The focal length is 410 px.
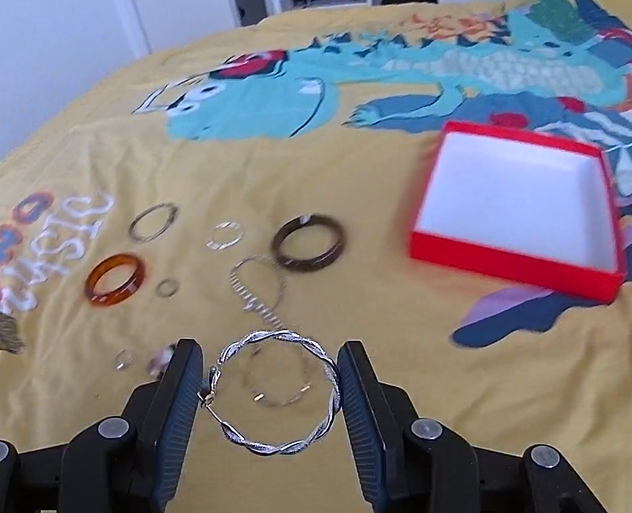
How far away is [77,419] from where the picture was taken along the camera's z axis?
28.6 cm

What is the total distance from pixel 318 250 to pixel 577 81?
61.8cm

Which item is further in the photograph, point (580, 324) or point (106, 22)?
point (106, 22)

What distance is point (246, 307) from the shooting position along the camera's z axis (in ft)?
1.21

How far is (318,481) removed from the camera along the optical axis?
0.802ft

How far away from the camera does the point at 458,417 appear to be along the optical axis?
263mm

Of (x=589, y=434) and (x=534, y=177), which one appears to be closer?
(x=589, y=434)

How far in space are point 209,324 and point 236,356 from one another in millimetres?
48

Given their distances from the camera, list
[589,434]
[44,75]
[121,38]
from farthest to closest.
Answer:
[121,38] > [44,75] > [589,434]

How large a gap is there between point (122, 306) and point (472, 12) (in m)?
1.17

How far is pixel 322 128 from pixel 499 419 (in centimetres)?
46.2

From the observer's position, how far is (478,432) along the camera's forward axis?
251 millimetres

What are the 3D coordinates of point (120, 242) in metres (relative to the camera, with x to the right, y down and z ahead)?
(-0.242, -0.017, 0.469)

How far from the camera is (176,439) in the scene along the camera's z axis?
0.263 feet

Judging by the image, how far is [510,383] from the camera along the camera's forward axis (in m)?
0.27

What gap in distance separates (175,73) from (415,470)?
113.0 cm

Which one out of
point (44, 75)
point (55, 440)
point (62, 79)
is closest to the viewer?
point (55, 440)

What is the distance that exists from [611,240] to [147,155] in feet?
2.16

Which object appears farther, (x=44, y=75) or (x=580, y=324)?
(x=44, y=75)

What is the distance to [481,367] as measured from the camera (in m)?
0.29

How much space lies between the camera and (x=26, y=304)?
0.39m

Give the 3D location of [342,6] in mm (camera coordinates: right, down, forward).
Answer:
(137, -1031, 1467)

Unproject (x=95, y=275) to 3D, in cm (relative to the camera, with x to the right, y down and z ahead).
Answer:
(-25.3, 2.3, 42.3)
